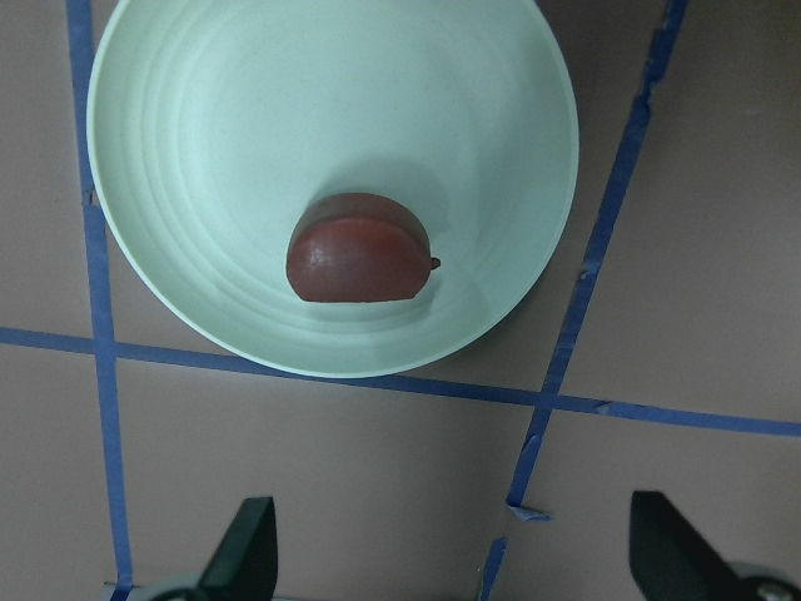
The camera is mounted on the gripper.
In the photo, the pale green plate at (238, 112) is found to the left of the gripper.
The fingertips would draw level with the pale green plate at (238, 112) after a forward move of 0.101 m.
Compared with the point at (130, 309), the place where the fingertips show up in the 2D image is lower.
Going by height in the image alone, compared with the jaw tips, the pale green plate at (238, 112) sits higher.
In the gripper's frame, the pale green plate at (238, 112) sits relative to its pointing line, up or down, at 0.128 m up.
